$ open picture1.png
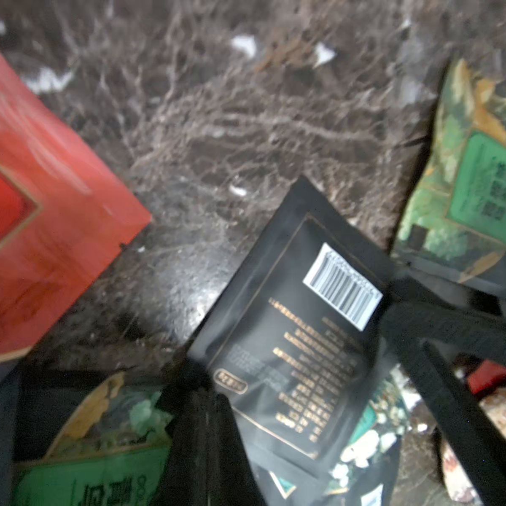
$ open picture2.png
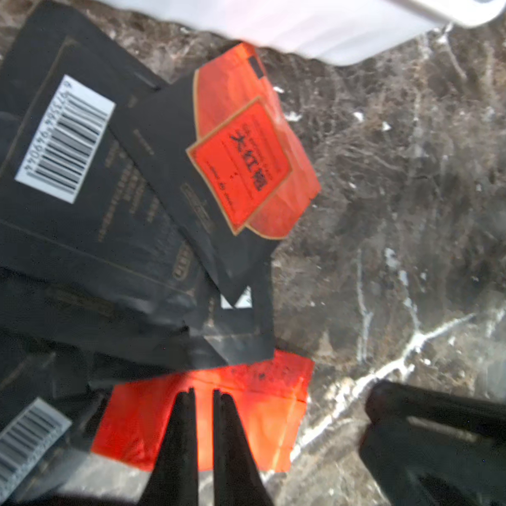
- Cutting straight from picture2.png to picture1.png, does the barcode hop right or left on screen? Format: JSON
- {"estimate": "right"}
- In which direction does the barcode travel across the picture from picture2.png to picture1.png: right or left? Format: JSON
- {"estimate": "right"}
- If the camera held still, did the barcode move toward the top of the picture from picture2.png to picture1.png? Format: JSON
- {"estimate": "no"}
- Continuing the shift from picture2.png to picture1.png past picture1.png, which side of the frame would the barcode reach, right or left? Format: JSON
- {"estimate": "right"}
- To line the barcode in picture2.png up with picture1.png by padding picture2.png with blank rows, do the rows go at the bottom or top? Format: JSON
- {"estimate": "top"}
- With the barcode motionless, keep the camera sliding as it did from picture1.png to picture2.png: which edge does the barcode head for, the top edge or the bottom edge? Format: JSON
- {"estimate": "the top edge"}
